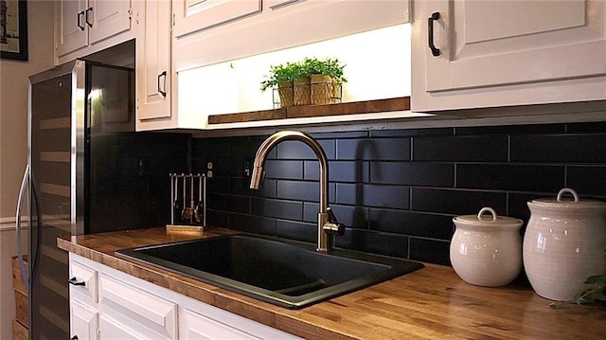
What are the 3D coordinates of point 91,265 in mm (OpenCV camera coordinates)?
(-788, 356, 1883)

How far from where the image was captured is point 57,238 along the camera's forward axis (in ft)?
7.29

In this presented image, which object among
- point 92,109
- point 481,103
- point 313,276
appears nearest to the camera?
point 481,103

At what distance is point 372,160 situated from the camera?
1.72m

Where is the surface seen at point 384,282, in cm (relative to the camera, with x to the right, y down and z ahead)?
(21, 30, 133)

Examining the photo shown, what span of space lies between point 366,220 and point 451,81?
0.73 metres

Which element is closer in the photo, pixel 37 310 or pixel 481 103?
pixel 481 103

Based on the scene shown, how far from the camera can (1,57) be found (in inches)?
111

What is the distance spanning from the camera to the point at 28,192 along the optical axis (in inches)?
98.3

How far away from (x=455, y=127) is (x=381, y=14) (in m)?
0.43

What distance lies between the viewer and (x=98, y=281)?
1840 mm

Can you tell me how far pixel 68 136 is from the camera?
2213 mm

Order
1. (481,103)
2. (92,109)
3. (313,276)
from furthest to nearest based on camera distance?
1. (92,109)
2. (313,276)
3. (481,103)

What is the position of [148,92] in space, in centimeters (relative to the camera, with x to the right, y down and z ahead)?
(-65, -33, 213)

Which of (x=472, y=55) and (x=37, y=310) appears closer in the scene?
(x=472, y=55)

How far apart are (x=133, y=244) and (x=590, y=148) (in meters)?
1.54

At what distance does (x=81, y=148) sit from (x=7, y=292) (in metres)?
1.30

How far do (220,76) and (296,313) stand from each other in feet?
4.30

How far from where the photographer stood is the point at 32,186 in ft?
8.16

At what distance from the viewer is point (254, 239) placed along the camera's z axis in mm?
2037

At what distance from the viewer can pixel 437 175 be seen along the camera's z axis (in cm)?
155

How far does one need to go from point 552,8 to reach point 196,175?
1680mm

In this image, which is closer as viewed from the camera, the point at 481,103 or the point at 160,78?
the point at 481,103
